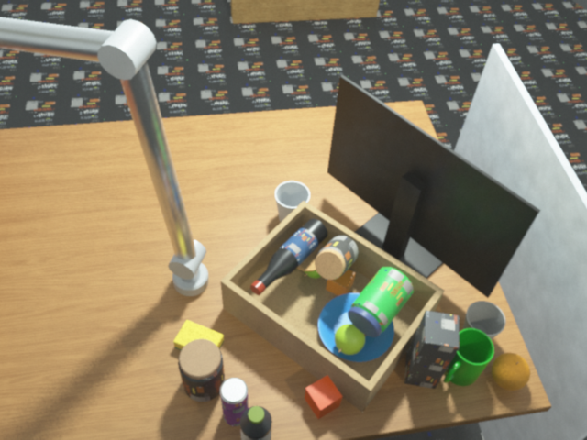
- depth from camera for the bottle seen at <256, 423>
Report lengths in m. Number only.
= 1.1
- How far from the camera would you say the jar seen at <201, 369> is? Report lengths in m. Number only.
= 1.2
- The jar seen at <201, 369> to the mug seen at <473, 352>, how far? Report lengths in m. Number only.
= 0.6
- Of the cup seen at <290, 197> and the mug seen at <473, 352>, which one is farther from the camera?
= cup
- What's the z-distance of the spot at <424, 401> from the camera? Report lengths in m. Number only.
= 1.3
